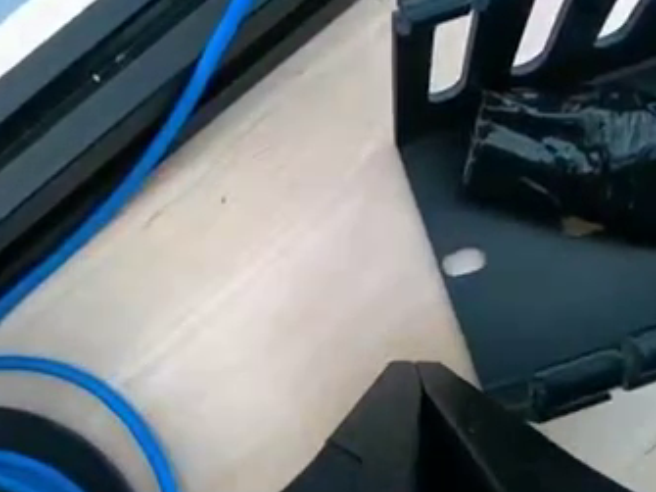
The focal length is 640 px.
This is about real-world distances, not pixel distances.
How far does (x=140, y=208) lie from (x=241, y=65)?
31 millimetres

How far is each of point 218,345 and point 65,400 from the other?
0.029 meters

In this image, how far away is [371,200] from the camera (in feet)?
0.366

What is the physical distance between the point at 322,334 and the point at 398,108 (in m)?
0.040

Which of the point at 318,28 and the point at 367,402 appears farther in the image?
the point at 318,28

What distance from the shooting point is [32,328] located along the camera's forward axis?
114mm

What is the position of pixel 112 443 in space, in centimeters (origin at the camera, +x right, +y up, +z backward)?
(-3.7, -3.4, -11.0)

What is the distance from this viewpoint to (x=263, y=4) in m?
0.110

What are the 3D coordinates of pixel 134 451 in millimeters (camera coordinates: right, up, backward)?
(-33, -35, -109)

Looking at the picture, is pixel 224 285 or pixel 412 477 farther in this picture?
pixel 224 285

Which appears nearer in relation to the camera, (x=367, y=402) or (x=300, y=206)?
(x=367, y=402)

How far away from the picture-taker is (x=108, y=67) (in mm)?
112

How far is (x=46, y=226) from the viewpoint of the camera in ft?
0.379

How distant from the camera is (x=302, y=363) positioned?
0.353ft

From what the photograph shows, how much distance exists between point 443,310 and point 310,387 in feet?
0.086

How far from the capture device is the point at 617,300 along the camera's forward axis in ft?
0.341

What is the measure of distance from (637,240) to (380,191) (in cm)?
4.5

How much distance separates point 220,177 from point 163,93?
0.017 metres

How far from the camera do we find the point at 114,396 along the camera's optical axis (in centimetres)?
10.9

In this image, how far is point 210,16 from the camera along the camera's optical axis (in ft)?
0.357

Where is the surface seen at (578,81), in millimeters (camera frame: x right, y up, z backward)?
(45, 29, -113)
